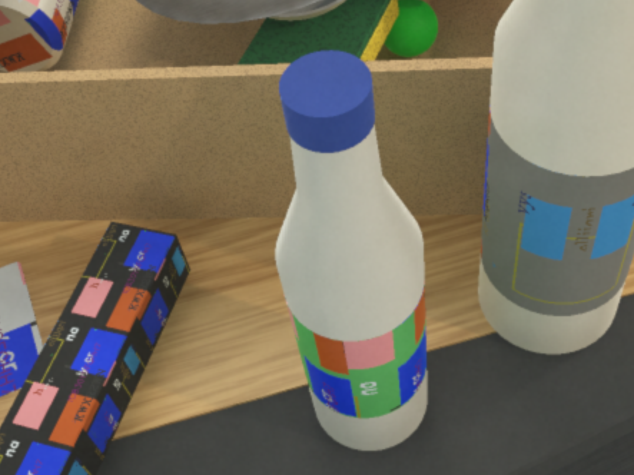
In camera coordinates, the bottle at (x=351, y=261) has a depth of 331mm.
From where the picture was taken, point (x=364, y=22) is about 550mm away.
Point (x=98, y=52) appears at a camera distance of 650mm.
Point (x=548, y=46) is at a depth of 321mm.
